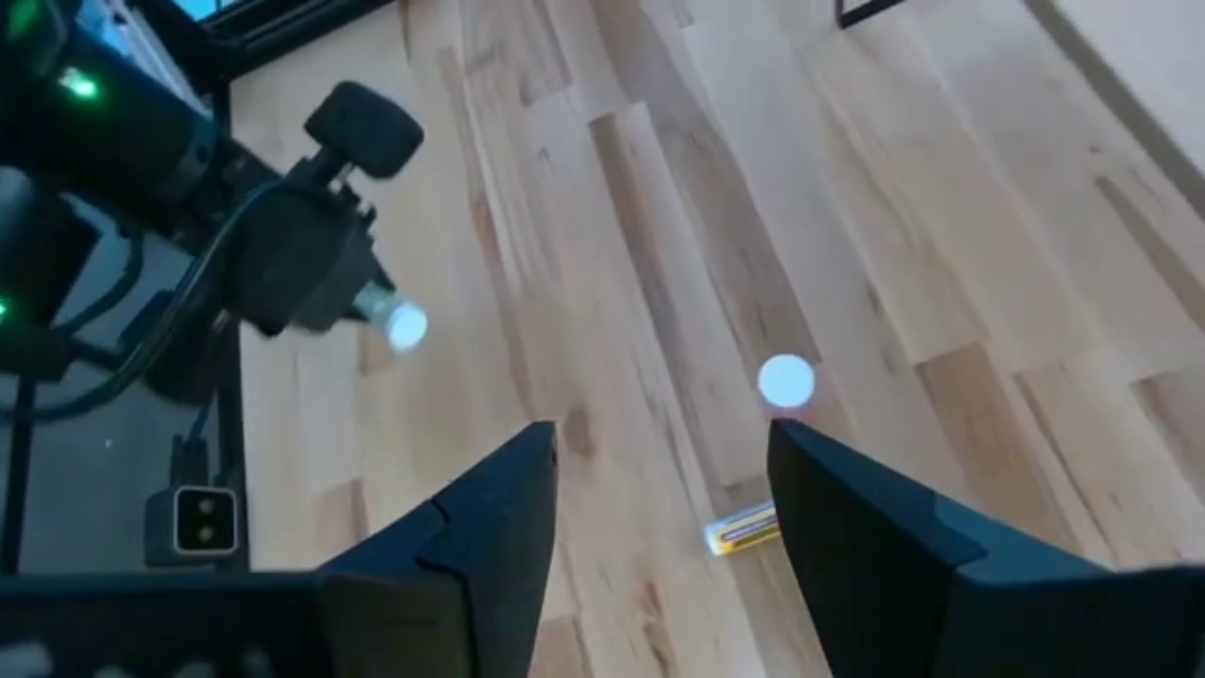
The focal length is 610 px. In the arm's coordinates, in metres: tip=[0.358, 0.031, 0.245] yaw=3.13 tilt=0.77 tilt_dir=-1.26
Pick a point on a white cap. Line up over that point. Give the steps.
White cap: pixel (407, 319)
Spot straight below the gripper: (769, 531)
Offset right in the picture ≈ -0.204 m
Offset up in the picture ≈ 0.125 m
Picture right, in the arm's axes = (cos(yaw), sin(yaw)) = (cos(3.13), sin(3.13)) = (-1.000, 0.012)
Picture up, in the arm's axes = (-sin(yaw), cos(yaw)) = (-0.012, -1.000)
Move = offset right · picture right + offset up · picture up = -0.204 · (-1.000, 0.012) + 0.125 · (-0.012, -1.000) = (0.202, -0.127) m
Target = tip + move = (0.358, 0.031) + (0.202, -0.127) = (0.560, -0.096) m
Distance to move = √(0.202² + (-0.127)²) = 0.239 m
Lined up before the move (within 0.02 m)? 0.239 ≥ 0.02, so no
